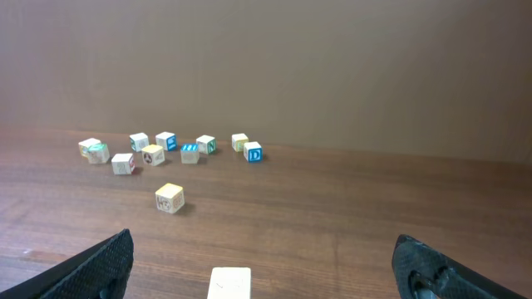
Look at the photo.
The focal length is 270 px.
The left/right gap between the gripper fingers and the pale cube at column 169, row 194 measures fourteen centimetres to the left.
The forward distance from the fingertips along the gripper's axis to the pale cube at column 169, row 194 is twenty-six centimetres.
